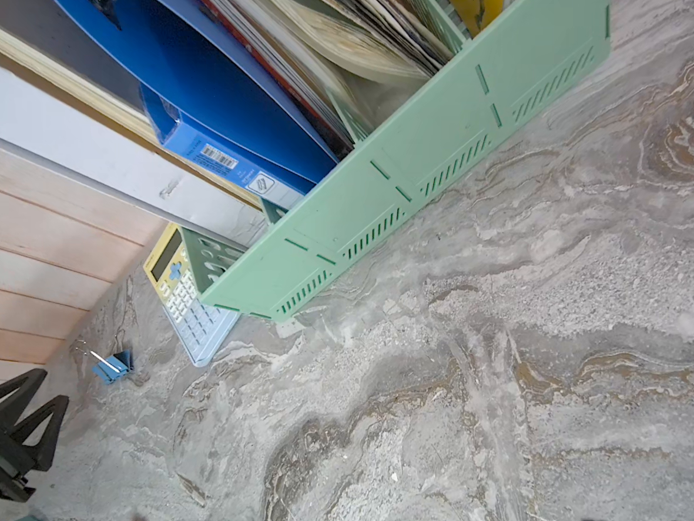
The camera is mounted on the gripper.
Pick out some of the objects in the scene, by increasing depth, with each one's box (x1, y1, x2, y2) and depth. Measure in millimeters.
calculator: [144, 223, 242, 367]; 406 mm
blue binder clip: [75, 340, 133, 385]; 477 mm

